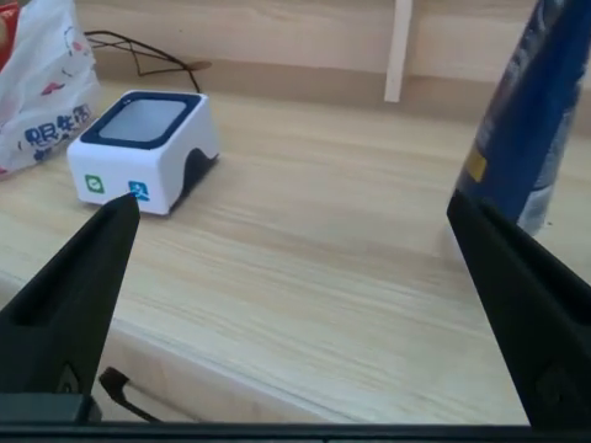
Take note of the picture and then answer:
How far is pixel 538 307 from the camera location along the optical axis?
0.085 m

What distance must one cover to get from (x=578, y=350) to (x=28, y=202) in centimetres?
42.2

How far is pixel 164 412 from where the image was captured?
301 millimetres

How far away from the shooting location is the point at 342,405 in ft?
0.690

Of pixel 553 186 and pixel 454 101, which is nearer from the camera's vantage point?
pixel 553 186

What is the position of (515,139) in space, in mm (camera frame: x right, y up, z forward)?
(117, 44, 222)

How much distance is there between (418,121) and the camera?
0.457m

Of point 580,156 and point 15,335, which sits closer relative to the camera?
point 15,335

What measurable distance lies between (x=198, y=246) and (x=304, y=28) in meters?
0.413

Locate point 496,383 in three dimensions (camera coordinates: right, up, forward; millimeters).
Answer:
(105, -85, 217)

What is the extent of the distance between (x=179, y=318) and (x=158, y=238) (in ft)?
0.281

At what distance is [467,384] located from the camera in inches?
8.54

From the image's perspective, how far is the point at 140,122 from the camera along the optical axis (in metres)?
0.349

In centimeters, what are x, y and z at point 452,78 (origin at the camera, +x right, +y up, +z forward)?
(19.5, 17.9, 51.7)

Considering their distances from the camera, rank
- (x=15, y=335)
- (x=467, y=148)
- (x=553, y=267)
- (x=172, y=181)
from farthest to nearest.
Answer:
(x=467, y=148) > (x=172, y=181) > (x=553, y=267) > (x=15, y=335)

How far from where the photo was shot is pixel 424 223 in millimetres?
321

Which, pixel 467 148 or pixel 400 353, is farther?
pixel 467 148

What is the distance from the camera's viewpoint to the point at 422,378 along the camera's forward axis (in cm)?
22.1

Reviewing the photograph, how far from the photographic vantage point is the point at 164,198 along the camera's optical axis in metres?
0.323

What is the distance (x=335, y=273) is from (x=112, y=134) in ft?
0.732

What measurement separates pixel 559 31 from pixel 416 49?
0.348m

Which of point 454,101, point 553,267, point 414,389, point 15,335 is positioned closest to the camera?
point 15,335

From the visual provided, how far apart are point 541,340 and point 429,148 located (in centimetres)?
34.8
